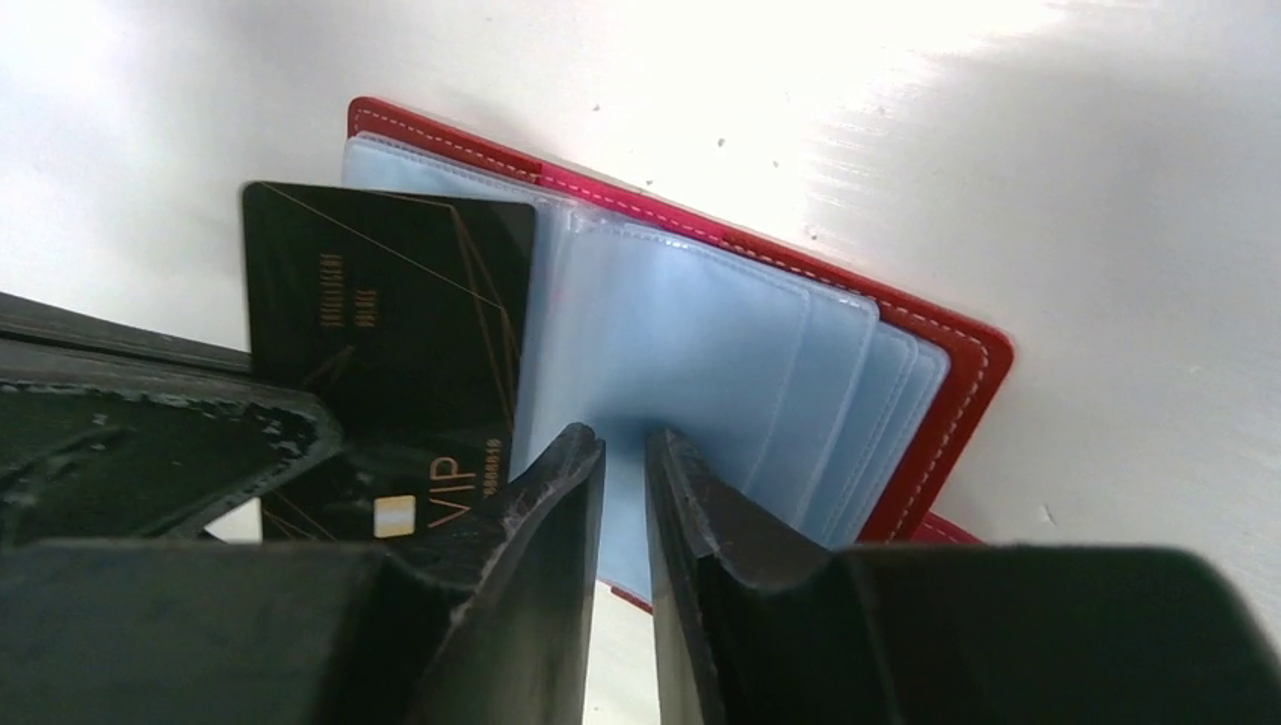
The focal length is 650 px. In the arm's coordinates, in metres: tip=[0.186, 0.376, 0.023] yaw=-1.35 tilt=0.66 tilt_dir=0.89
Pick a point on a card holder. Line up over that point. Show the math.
Card holder: at (691, 340)
Where the gripper would land: (632, 431)
Gap right in the picture ≈ 0.014 m
Gap up in the picture ≈ 0.025 m
Picture right, in the arm's axes = (cos(yaw), sin(yaw)) = (cos(-1.35), sin(-1.35)) = (0.219, -0.976)
Picture up, in the arm's axes = (-sin(yaw), cos(yaw)) = (0.976, 0.219)
Move = gap right × picture right + gap up × picture up = 0.014 × (0.219, -0.976) + 0.025 × (0.976, 0.219) = (0.027, -0.008) m
New position = tip + move = (0.186, 0.376) + (0.027, -0.008) = (0.213, 0.368) m
Length of the move = √(0.027² + (-0.008)²) = 0.028 m
Lined up before the move (within 0.02 m)? 0.028 ≥ 0.02, so no
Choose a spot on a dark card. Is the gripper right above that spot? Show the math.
Dark card: at (388, 272)
Where the gripper would land: (632, 431)
Gap right in the picture ≈ -0.040 m
Gap up in the picture ≈ 0.040 m
Picture right, in the arm's axes = (cos(yaw), sin(yaw)) = (cos(-1.35), sin(-1.35)) = (0.219, -0.976)
Picture up, in the arm's axes = (-sin(yaw), cos(yaw)) = (0.976, 0.219)
Move = gap right × picture right + gap up × picture up = -0.040 × (0.219, -0.976) + 0.040 × (0.976, 0.219) = (0.030, 0.048) m
New position = tip + move = (0.186, 0.376) + (0.030, 0.048) = (0.216, 0.424) m
Length of the move = √(0.030² + 0.048²) = 0.057 m
Lined up (within 0.02 m)? 0.057 ≥ 0.02, so no
